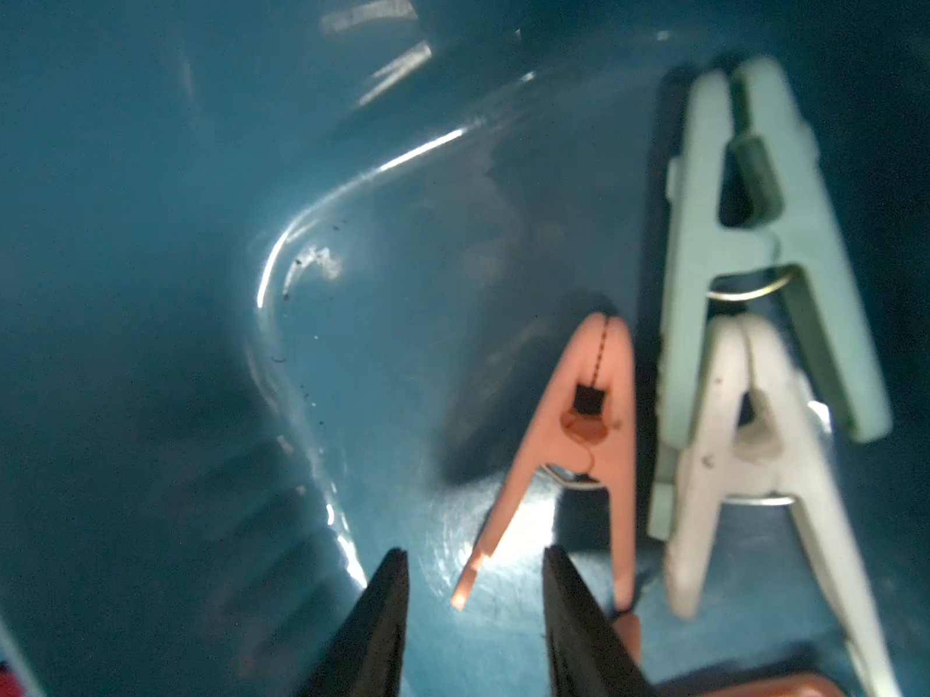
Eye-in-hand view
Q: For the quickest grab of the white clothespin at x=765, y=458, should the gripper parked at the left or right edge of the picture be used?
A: right
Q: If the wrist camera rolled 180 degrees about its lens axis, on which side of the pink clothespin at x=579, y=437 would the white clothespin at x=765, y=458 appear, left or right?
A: left
